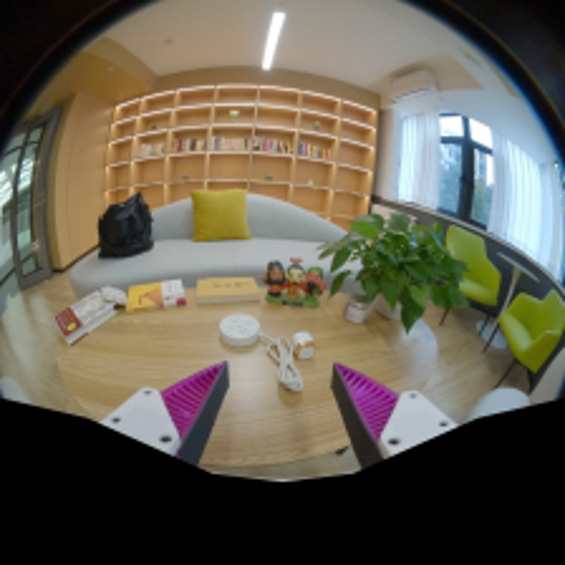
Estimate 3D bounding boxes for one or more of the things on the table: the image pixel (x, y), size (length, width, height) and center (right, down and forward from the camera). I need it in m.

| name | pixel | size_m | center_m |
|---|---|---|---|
| white power cable | [278, 351] | [0.163, 0.064, 0.031] | [0.005, 0.167, 0.454] |

